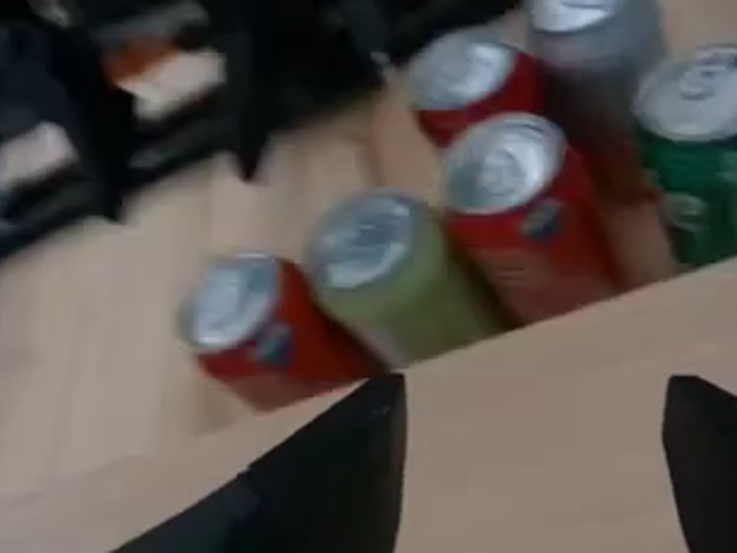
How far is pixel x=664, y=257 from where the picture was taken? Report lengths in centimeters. 38.6 cm
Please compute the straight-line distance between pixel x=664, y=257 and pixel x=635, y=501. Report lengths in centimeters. 22.5 cm
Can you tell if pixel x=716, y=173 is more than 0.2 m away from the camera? yep
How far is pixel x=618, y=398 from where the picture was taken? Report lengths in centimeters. 20.7 cm
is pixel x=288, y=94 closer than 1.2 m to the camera yep
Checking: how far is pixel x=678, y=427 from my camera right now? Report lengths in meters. 0.096 m
